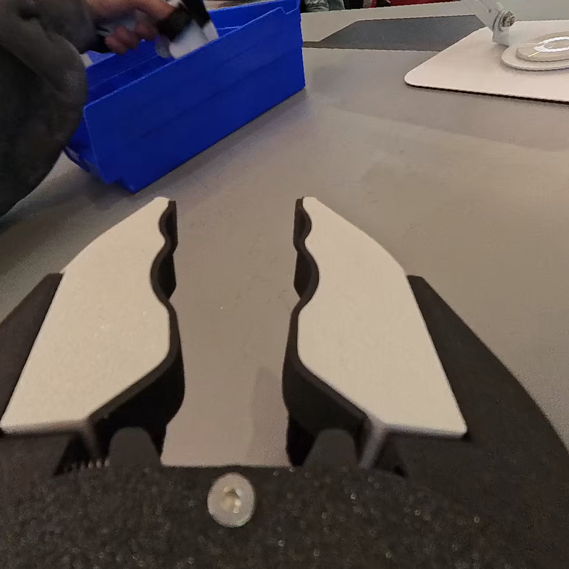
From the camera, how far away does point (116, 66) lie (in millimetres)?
478

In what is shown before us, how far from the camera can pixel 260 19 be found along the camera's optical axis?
379 mm

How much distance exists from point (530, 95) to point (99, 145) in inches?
14.85

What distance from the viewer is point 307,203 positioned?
0.12 metres

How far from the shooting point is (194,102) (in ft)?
1.25

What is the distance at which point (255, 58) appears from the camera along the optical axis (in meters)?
0.40

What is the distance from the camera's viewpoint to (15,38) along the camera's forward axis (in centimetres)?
29.2

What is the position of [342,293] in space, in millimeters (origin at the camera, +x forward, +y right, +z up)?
(90, 12, -1)

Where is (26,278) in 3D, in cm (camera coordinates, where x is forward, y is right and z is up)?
(32.4, -23.4, 0.8)

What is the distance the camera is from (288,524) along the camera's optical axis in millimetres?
52

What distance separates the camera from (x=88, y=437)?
0.06 meters

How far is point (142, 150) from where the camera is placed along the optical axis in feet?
1.20

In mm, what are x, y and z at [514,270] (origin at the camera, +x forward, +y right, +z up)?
(222, 117, 12)
